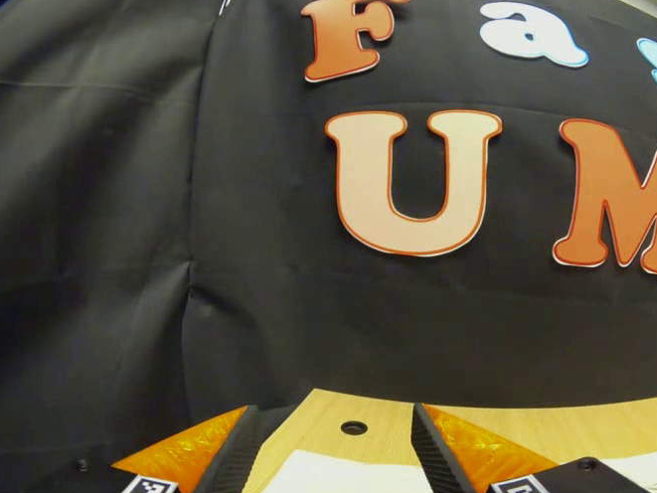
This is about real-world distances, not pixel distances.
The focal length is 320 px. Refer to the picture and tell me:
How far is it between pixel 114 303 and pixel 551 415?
1.08 meters

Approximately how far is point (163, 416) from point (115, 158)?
2.247 ft

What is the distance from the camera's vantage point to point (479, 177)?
0.55 metres

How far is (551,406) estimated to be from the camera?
0.56 m

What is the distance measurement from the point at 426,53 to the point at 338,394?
3.173ft

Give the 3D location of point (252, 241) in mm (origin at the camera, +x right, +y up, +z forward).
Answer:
(-172, 16, 711)

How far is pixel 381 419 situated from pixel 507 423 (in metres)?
0.31

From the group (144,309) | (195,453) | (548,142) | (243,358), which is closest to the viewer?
(195,453)

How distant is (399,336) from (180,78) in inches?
35.33

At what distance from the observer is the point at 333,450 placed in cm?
50.9

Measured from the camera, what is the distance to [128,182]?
1.907 feet

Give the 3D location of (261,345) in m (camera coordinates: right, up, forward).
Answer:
(-0.166, -0.274, 0.736)

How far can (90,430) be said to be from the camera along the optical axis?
43.2 centimetres

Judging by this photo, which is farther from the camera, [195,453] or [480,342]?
[480,342]

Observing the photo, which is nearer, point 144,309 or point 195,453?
point 195,453

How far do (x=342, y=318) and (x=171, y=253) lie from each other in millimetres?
433

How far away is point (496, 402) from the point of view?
62.1 cm

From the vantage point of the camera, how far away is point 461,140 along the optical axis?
542 mm

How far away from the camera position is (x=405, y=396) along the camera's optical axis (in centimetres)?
70.7

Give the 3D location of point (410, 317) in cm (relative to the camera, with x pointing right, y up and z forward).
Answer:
(17.7, -17.3, 65.7)

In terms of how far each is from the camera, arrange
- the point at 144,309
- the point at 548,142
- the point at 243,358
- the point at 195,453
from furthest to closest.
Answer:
the point at 243,358 → the point at 144,309 → the point at 548,142 → the point at 195,453

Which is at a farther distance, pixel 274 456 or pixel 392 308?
pixel 392 308

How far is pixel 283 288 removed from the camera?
74.7cm
